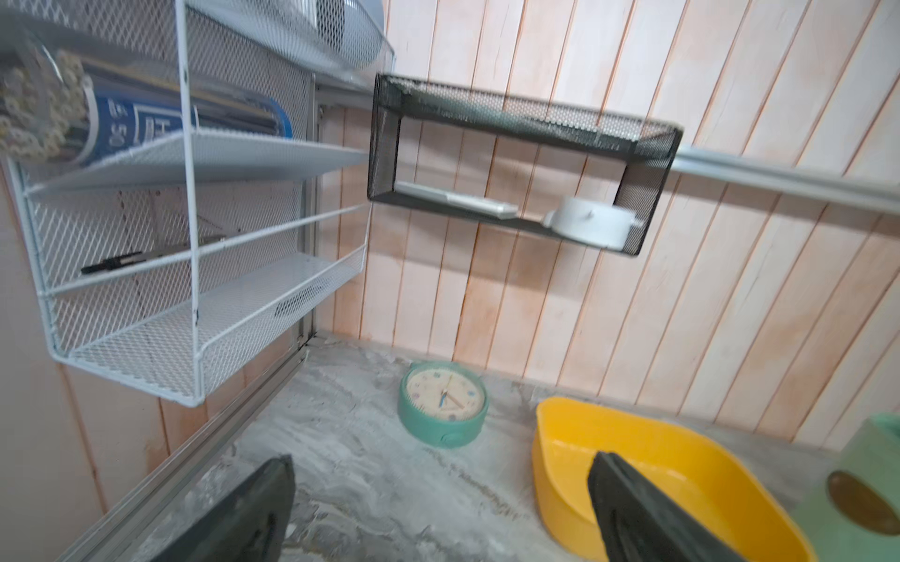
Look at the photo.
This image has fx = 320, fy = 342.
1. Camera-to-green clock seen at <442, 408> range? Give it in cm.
39.6
